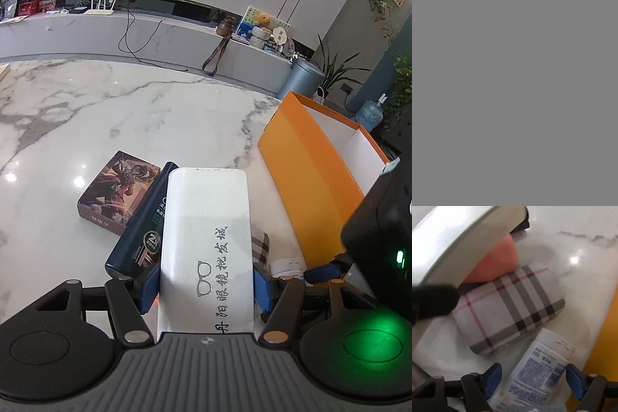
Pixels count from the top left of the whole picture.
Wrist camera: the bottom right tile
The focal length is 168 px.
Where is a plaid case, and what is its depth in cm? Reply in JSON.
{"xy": [510, 309], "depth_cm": 14.9}
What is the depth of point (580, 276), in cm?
19.4
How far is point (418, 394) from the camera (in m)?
0.061
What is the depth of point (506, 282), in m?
0.153
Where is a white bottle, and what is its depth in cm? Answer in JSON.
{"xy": [537, 373], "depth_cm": 14.4}
